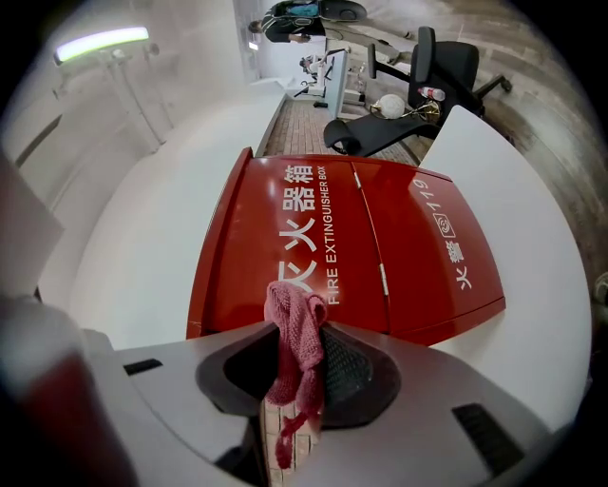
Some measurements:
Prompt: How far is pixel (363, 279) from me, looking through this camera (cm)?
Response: It's roughly 14.8 centimeters from the lens.

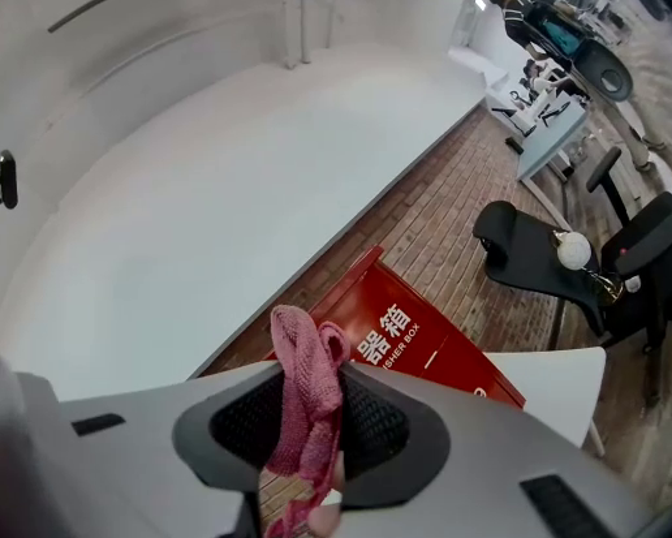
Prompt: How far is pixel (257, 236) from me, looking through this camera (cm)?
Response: It's roughly 67.7 centimeters from the lens.

